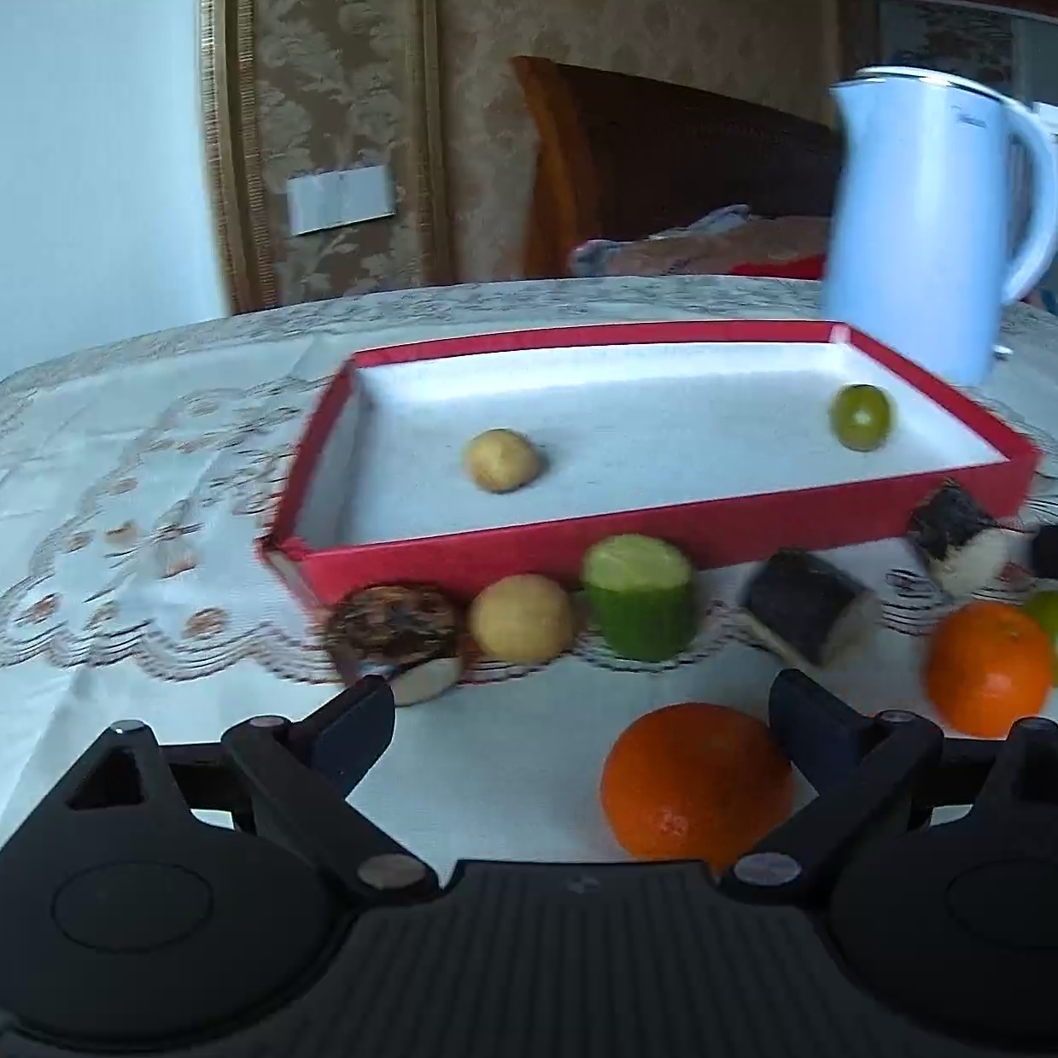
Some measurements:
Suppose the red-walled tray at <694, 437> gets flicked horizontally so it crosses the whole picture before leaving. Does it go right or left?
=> Left
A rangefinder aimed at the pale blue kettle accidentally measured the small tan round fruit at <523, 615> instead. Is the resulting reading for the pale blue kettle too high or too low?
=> Too low
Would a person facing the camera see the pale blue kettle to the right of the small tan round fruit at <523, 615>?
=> No
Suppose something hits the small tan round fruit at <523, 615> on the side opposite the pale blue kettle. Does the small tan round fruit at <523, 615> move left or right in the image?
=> Right
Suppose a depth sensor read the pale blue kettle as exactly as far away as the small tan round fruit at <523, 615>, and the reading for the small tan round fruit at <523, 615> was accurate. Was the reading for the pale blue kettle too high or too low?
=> Too low
